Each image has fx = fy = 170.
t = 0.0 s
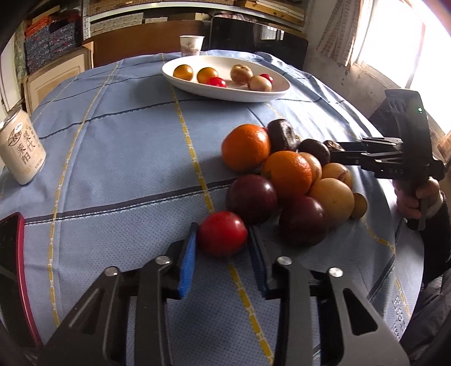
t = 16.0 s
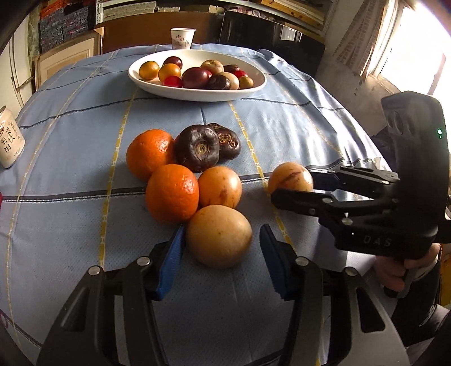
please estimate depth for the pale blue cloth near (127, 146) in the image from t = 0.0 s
173 millimeters
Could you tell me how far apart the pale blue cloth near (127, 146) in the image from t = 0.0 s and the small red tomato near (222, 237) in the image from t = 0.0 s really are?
150 millimeters
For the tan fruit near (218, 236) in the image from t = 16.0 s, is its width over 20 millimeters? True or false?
True
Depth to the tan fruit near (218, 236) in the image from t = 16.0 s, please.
103 millimeters
